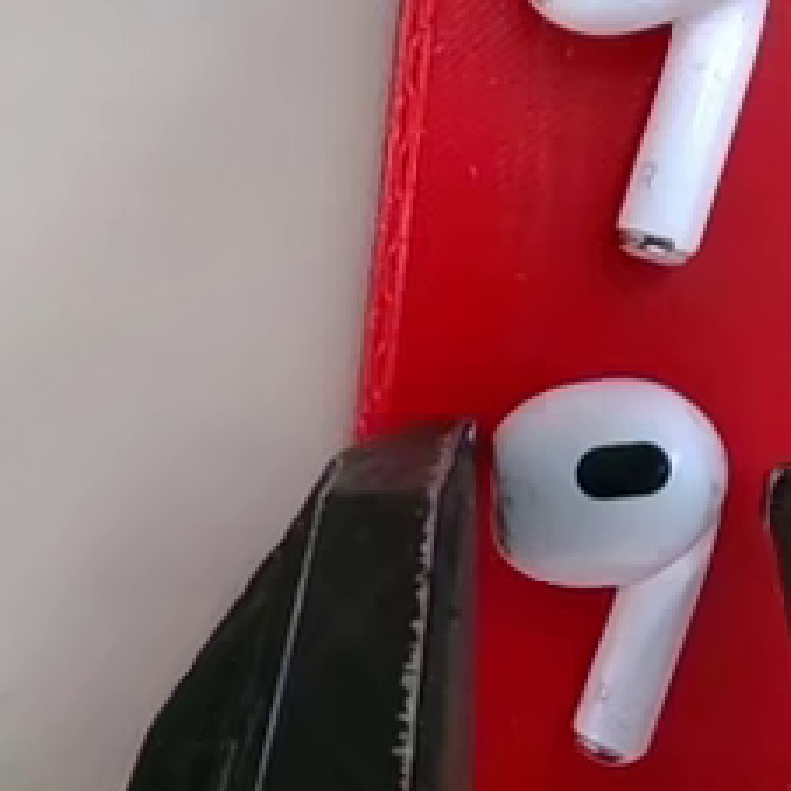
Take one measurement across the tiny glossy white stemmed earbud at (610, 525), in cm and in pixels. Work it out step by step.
Real size ~ 3.1 cm
Endpoints: (610, 379), (610, 761)
Size in pixels = 761 - 379 = 382 px
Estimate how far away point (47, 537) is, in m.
0.105
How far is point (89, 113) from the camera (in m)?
0.100
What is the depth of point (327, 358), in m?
0.106
